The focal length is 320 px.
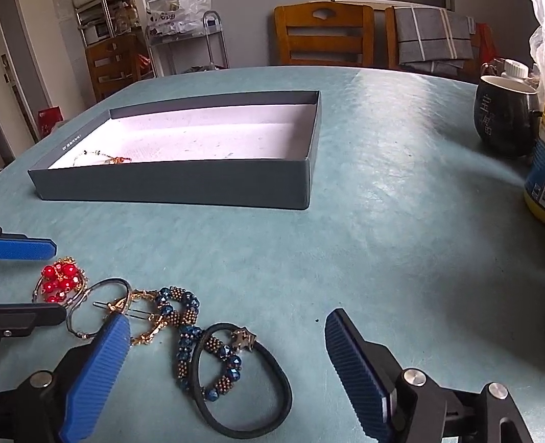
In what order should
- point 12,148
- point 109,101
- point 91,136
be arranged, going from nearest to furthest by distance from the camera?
point 91,136, point 109,101, point 12,148

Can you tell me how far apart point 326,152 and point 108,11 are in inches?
101.00

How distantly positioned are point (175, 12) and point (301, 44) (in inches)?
21.11

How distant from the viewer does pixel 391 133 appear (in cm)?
33.0

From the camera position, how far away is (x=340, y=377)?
97mm

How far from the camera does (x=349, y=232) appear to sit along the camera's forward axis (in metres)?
0.209

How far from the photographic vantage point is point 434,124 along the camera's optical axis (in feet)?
1.144

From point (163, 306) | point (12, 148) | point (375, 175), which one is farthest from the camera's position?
point (12, 148)

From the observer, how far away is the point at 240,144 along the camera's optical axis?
323 millimetres

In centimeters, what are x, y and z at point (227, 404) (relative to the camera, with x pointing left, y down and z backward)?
(1.8, 8.3, -12.4)

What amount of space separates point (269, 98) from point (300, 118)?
4.2cm

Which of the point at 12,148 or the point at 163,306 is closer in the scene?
the point at 163,306

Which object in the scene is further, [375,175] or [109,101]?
[109,101]

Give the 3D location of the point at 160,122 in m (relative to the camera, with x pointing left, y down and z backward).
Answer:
(0.147, -0.135, -0.387)

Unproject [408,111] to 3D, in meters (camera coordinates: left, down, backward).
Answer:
(-0.189, -0.149, -0.383)

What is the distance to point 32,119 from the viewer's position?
2042mm

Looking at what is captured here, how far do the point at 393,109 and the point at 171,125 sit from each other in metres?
0.298

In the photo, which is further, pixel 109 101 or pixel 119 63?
pixel 119 63

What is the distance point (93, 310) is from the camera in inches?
6.64

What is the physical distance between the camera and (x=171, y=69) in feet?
4.888

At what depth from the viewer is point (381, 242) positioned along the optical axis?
0.199 m

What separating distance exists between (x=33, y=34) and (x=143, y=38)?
99.5 cm

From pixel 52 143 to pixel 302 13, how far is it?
1107mm
